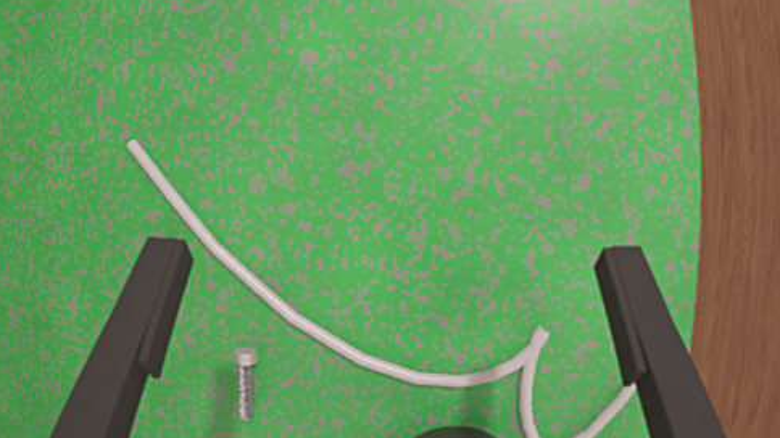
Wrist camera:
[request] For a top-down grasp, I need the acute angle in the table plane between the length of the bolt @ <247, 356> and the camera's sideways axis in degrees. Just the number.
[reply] 85
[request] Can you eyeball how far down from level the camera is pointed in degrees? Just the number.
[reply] 80
